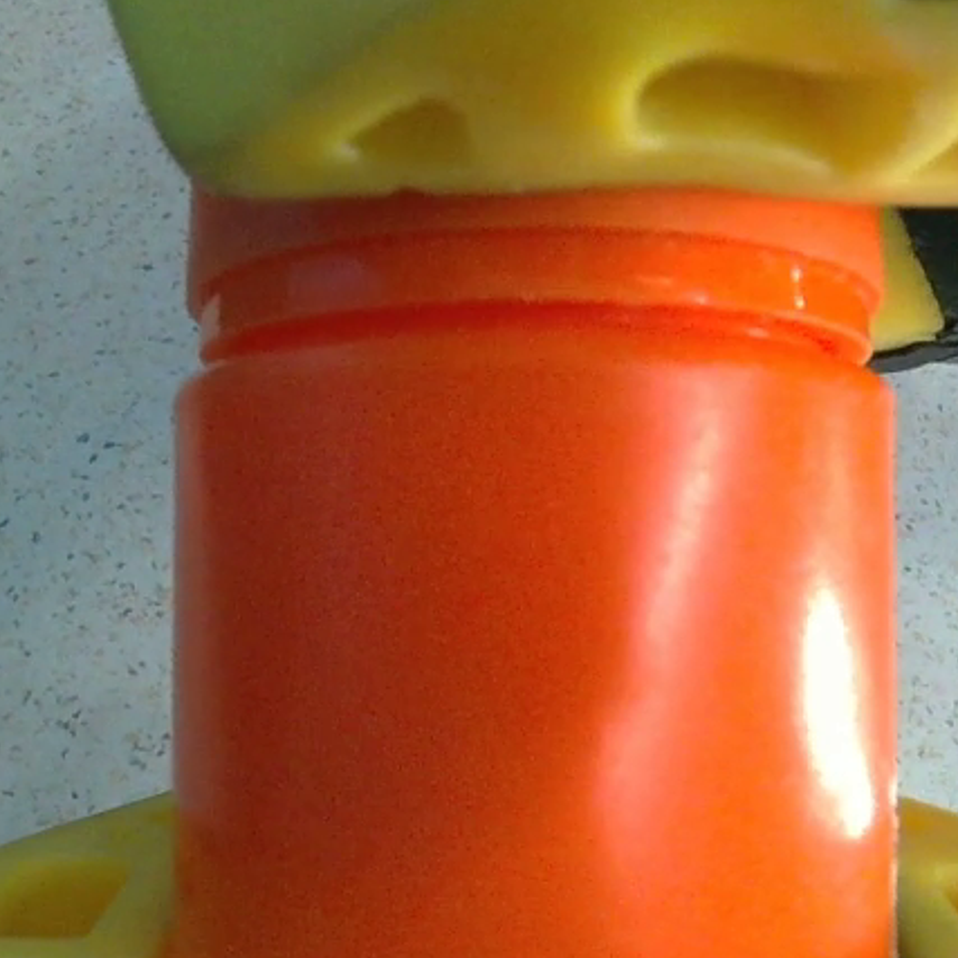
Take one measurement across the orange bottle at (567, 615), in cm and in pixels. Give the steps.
True size ~ 5.3 cm
Edges: (178, 615), (891, 615)
Size in the image = 891 - 178 = 713 px
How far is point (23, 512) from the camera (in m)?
0.277
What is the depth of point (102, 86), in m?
0.376
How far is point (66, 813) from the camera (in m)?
0.237
